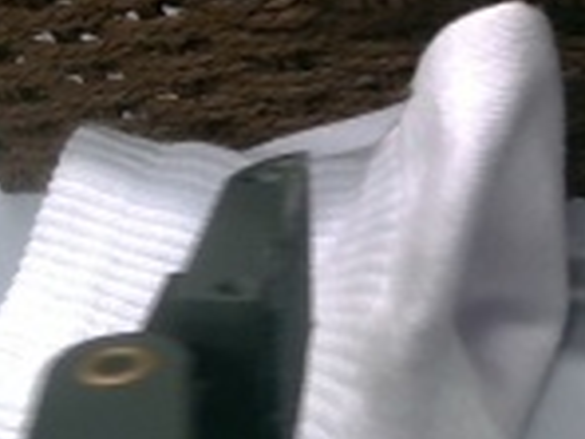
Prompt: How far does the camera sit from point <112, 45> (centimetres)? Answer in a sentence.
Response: The distance from the camera to point <112, 45> is 20.4 cm.

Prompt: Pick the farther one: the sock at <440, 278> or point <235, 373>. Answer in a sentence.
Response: Ranking the sock at <440, 278> and point <235, 373> by depth, the farther comes out as the sock at <440, 278>.

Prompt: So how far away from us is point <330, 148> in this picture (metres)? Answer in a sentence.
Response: The z-distance from the camera to point <330, 148> is 0.189 m.

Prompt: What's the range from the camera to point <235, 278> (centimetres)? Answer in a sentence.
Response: From where the picture was taken, point <235, 278> is about 7.4 cm away.

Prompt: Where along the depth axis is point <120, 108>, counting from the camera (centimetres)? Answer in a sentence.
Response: Point <120, 108> has a depth from the camera of 21.9 cm.

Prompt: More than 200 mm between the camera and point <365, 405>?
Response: no

